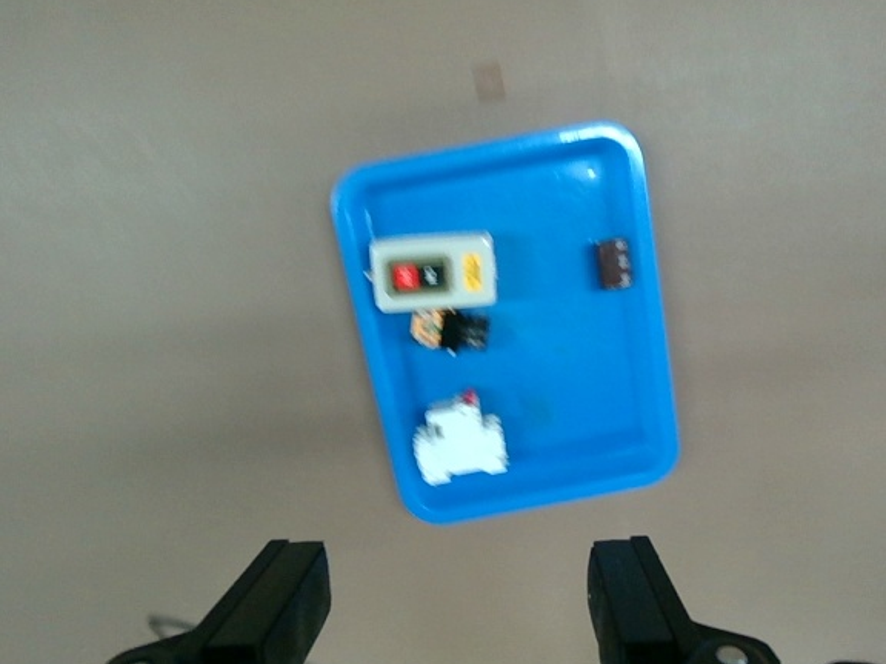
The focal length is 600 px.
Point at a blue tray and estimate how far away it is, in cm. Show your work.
Pixel: (572, 371)
Edge pixels: (479, 145), (548, 503)
Apparent size = sqrt((548 - 479)**2 + (503 - 145)**2) = 365 px
True size ~ 33.3 cm
Depth = focal length * true size / apparent size = 600 * 33.3 / 365 = 54.7 cm
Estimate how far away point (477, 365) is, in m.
0.564
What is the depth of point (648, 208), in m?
0.511
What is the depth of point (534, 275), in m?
0.545
